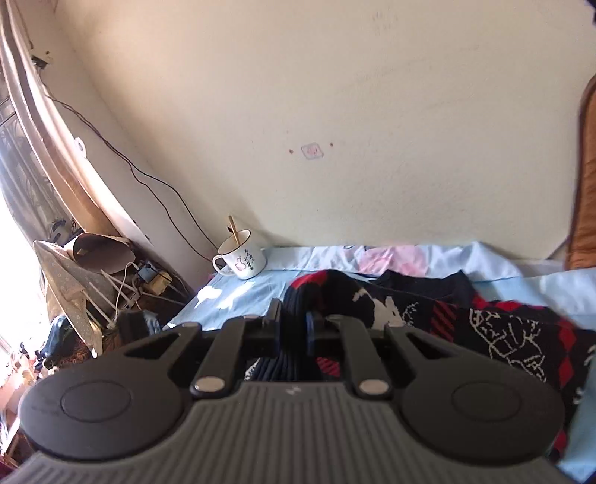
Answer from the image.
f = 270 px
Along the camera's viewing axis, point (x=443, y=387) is 4.8 cm out.
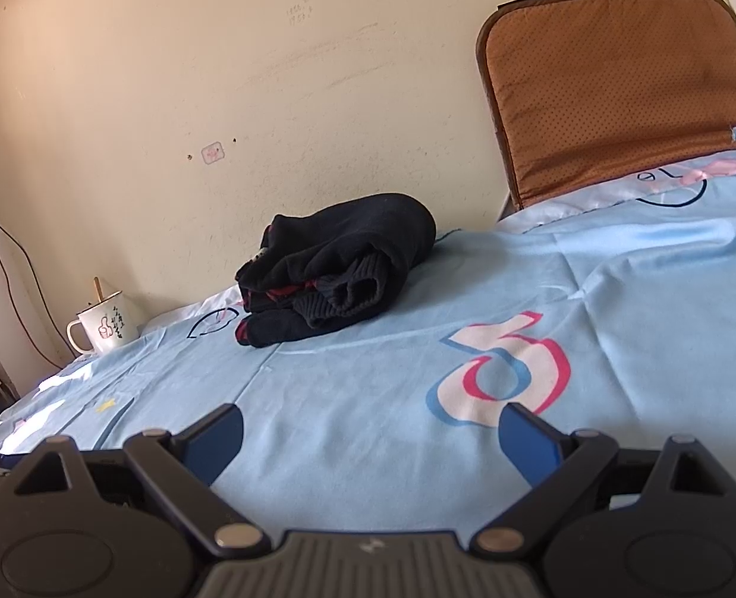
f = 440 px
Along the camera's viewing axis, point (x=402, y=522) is 15.8 cm out.
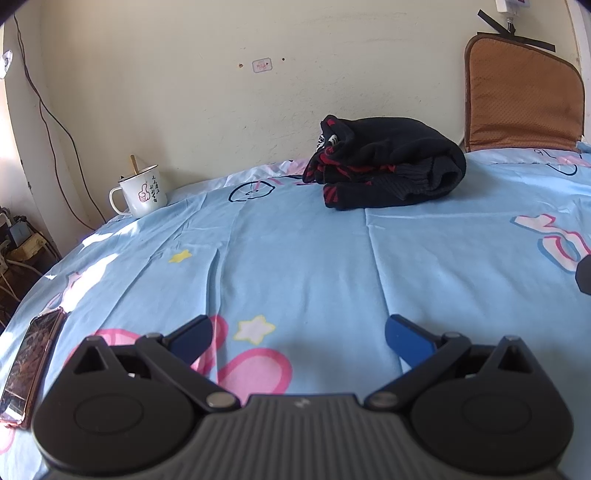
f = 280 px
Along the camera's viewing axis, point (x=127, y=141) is 50.2 cm out.
